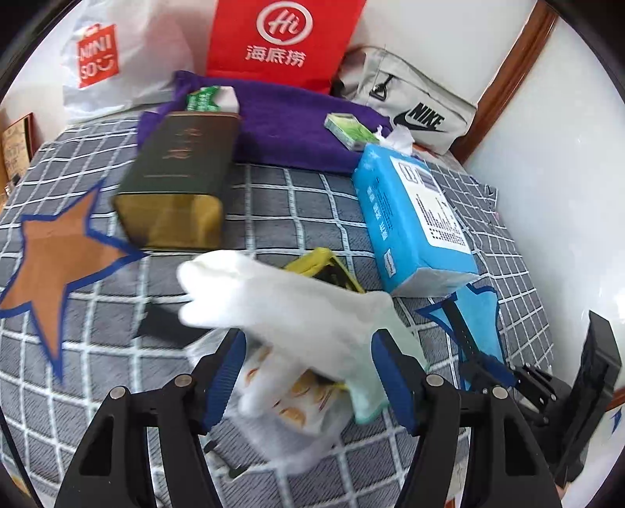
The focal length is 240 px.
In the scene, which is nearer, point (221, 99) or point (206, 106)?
point (206, 106)

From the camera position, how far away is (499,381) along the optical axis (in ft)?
0.518

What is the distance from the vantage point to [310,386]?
0.136 m

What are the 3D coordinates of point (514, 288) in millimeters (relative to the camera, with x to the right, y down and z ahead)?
(344, 29, 291)

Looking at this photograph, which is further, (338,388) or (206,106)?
(206,106)

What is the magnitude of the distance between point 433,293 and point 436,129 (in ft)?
1.344

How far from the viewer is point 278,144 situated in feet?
0.725

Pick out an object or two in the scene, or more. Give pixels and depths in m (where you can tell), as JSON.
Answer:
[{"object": "blue tissue pack", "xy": [410, 219], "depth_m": 0.178}, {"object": "purple towel", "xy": [292, 124], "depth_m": 0.302}, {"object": "red bag", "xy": [281, 39]}, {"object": "pale green cuff", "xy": [389, 365], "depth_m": 0.087}, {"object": "strap", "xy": [462, 331], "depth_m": 0.196}, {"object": "white bag", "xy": [117, 66]}]

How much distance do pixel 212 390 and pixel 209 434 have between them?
0.254ft

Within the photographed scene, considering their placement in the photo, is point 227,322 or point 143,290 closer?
point 227,322

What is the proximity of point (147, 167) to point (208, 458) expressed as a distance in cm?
18.8

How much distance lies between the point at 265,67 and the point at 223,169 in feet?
1.008

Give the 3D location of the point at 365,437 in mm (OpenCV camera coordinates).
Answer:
(40, 118, 138)

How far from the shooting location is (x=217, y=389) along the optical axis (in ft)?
0.241

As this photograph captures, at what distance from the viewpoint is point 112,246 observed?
146 mm

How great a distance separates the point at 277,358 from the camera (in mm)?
119

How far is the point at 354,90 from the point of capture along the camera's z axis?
0.361 metres

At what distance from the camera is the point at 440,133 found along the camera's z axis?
15.99 inches
